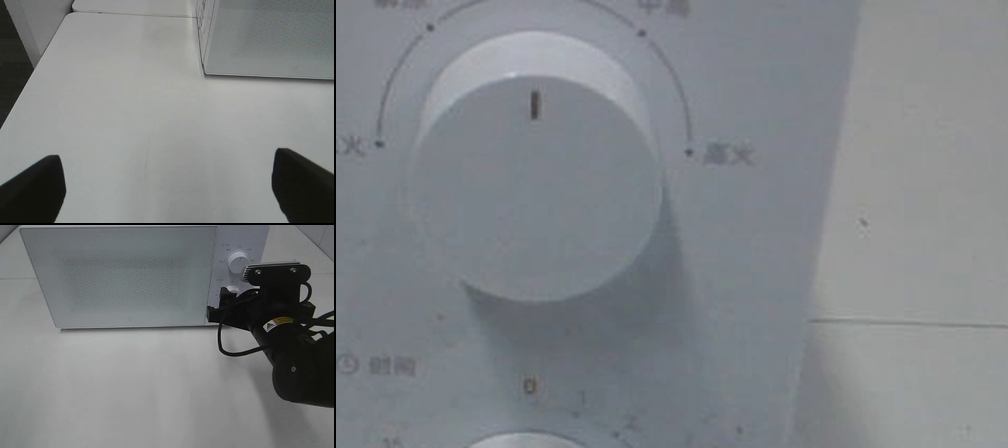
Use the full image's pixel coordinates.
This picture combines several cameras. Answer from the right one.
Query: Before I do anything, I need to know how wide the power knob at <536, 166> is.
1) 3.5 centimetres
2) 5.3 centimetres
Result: 1
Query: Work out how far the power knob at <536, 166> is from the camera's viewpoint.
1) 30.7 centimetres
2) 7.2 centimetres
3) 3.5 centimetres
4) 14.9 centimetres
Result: 4
